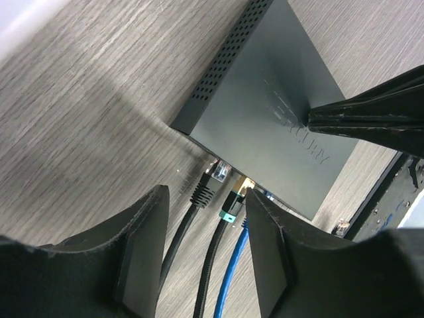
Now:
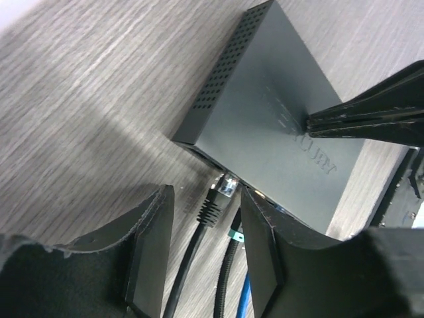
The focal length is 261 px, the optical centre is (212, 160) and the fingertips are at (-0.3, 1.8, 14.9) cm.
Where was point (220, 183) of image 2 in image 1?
[214, 169]
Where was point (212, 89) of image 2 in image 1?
[211, 81]
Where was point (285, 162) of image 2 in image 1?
[279, 152]
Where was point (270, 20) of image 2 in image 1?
[273, 13]
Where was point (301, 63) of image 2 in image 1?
[303, 56]
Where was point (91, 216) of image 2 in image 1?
[93, 193]
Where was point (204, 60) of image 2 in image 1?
[205, 49]
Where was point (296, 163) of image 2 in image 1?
[290, 153]
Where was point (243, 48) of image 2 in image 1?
[243, 41]
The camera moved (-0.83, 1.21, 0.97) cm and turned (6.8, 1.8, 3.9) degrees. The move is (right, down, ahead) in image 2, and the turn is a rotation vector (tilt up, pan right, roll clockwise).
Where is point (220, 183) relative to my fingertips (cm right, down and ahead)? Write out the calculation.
In image 1: (214, 169)
Lens distortion: small
Without the rotation = (214, 169) rotated by (-6.8, -1.8, -3.9) degrees = (207, 200)
Disparity in y = 200 - 183 = 17 px
Pixels from centre = 200 - 160 = 40 px
Depth = (focal length · move down - pixels from centre · move ahead) / disparity = (261 · 1.21 - 40 · 0.97) / 17 = (315.81 - 38.8) / 17 = 277.01 / 17 = 16.3 cm
Right of the camera = (x - centre x) · depth / focal length = (220 - 212) · 16.3 / 261 = 0.5 cm
Down from the camera = (y - centre y) · depth / focal length = (183 - 160) · 16.3 / 261 = 1.4 cm
Offset = (right, down, depth) - fingertips = (0.5, 1.4, 16.3) - (-0.3, 1.8, 14.9) = (0.8, -0.4, 1.4) cm
Between the fingers? maybe
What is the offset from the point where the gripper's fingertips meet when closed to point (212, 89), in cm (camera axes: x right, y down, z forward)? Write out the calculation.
In image 1: (211, 81)
Lens distortion: small
Without the rotation = (211, 81) rotated by (-6.8, -1.8, -3.9) degrees = (199, 114)
Disparity in y = 114 - 89 = 25 px
Pixels from centre = 114 - 160 = -46 px
Depth = (focal length · move down - pixels from centre · move ahead) / disparity = (261 · 1.21 - (-46) · 0.97) / 25 = (315.81 - (-44.62)) / 25 = 360.43 / 25 = 14.4 cm
Right of the camera = (x - centre x) · depth / focal length = (212 - 212) · 14.4 / 261 = 0.0 cm
Down from the camera = (y - centre y) · depth / focal length = (89 - 160) · 14.4 / 261 = -3.9 cm
Offset = (right, down, depth) - fingertips = (0.0, -3.9, 14.4) - (-0.3, 1.8, 14.9) = (0.3, -5.7, -0.5) cm
Between the fingers? no
